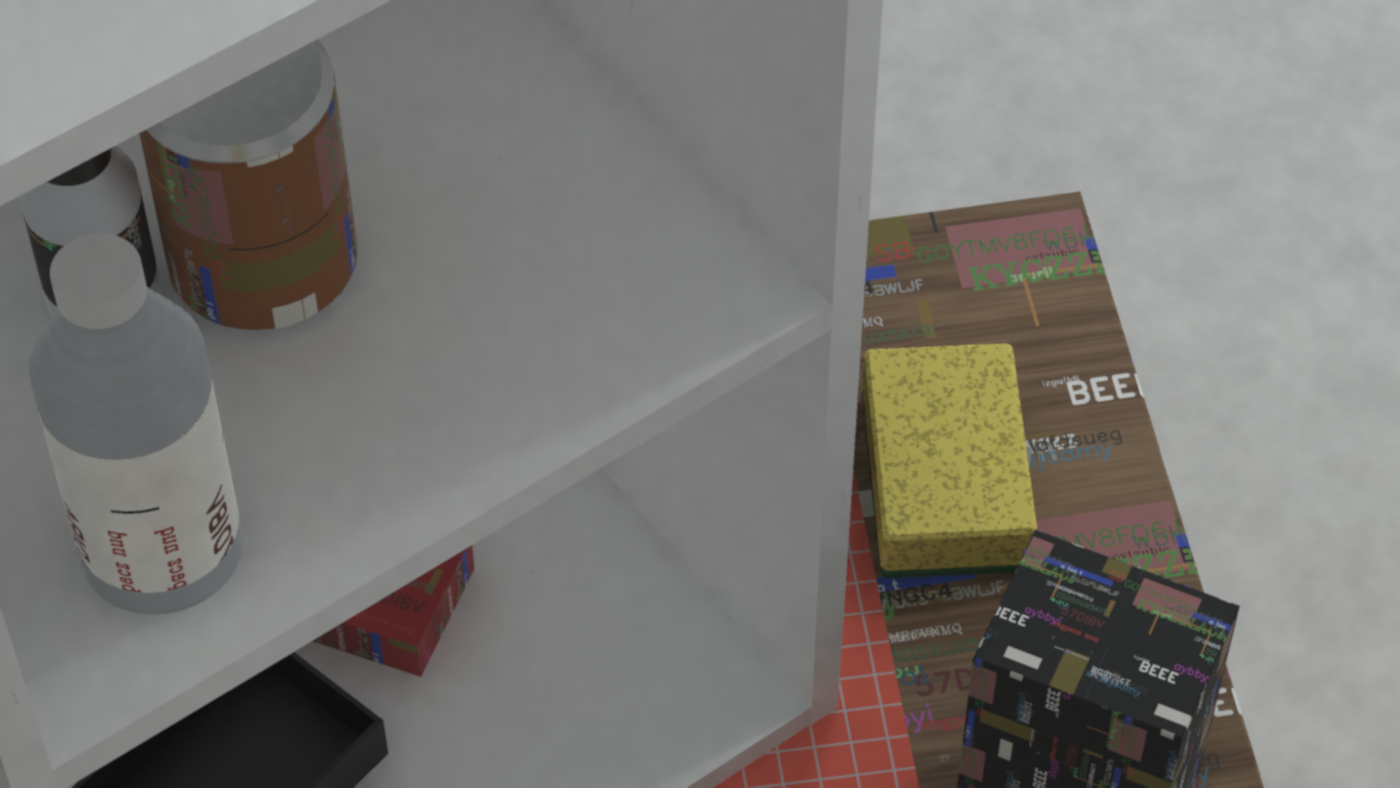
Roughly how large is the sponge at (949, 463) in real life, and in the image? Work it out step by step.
Actual size ~ 11.6 cm
Endpoints: (937, 347), (961, 574)
Size in the image = sqrt((961 - 937)**2 + (574 - 347)**2) = 228 px
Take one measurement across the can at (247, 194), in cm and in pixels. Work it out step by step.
Actual size ~ 7.3 cm
Endpoints: (156, 214), (347, 173)
Size in the image = sqrt((347 - 156)**2 + (214 - 173)**2) = 195 px
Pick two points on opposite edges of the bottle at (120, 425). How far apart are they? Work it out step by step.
Actual size ~ 5.9 cm
Endpoints: (46, 441), (216, 405)
Size in the image = sqrt((216 - 46)**2 + (441 - 405)**2) = 174 px
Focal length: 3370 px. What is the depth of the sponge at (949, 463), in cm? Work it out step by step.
Distance = focal length * actual size / size in the image = 3370 * 11.6 / 228 = 171.5 cm
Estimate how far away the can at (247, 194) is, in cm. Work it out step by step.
Distance = focal length * actual size / size in the image = 3370 * 7.3 / 195 = 126.2 cm
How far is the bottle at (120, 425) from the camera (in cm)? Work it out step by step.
Distance = focal length * actual size / size in the image = 3370 * 5.9 / 174 = 114.3 cm
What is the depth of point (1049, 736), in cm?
141.6
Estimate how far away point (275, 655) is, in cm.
122.8
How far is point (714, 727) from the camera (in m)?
1.55
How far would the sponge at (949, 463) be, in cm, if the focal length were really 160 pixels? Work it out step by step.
Distance = focal length * actual size / size in the image = 160 * 11.6 / 228 = 8.1 cm
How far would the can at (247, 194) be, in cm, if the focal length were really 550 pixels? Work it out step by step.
Distance = focal length * actual size / size in the image = 550 * 7.3 / 195 = 20.6 cm
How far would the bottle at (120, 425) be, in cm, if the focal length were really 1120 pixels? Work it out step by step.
Distance = focal length * actual size / size in the image = 1120 * 5.9 / 174 = 38.0 cm
